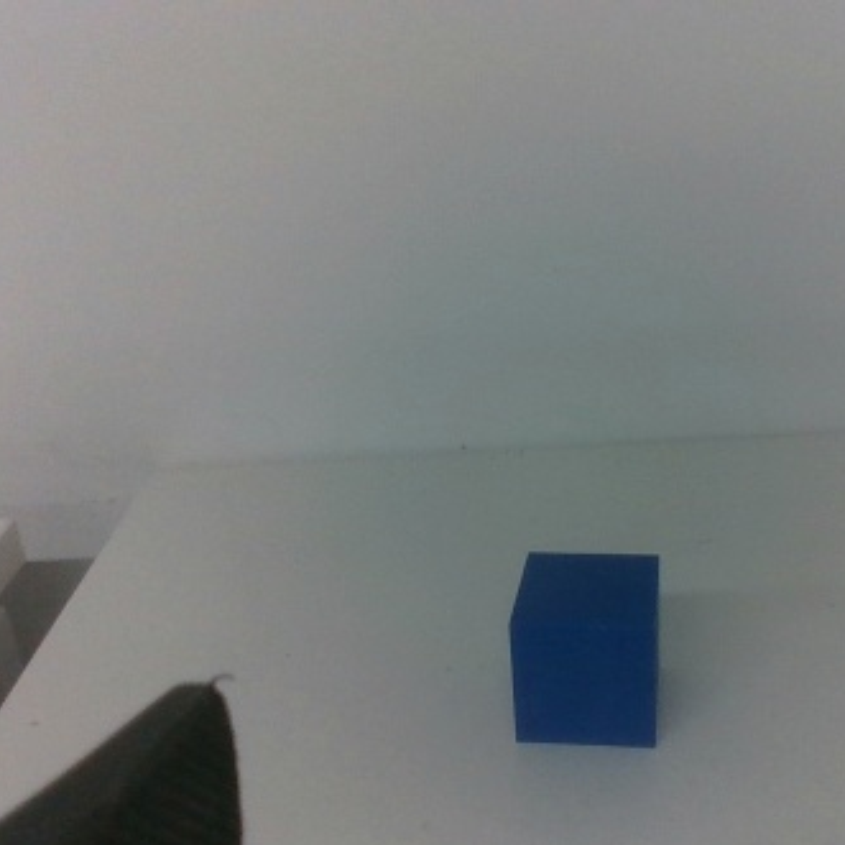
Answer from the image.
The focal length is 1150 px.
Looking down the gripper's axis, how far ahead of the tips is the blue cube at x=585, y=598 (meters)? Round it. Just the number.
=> 0.26
